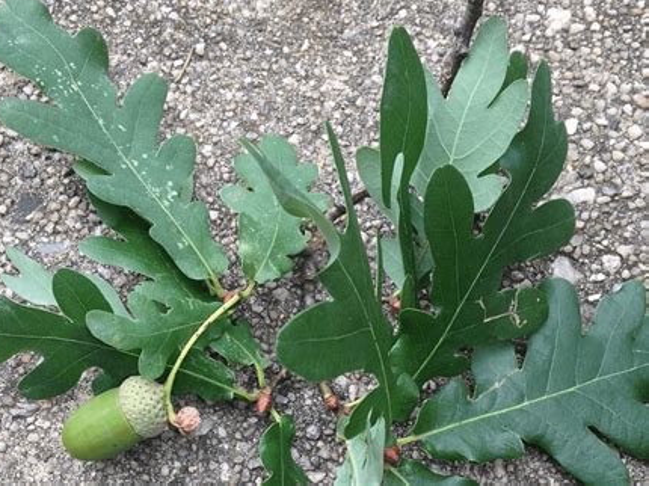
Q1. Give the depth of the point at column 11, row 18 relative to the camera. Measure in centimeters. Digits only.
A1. 47.4

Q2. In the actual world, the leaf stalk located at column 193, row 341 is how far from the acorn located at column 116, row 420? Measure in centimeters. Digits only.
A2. 2.8

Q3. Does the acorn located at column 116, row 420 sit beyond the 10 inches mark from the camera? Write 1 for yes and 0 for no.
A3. 1

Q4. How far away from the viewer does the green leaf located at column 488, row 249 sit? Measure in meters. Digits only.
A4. 0.448

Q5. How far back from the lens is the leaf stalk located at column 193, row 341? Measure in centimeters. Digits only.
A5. 45.8

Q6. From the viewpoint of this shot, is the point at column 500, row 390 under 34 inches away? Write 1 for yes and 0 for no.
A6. 1

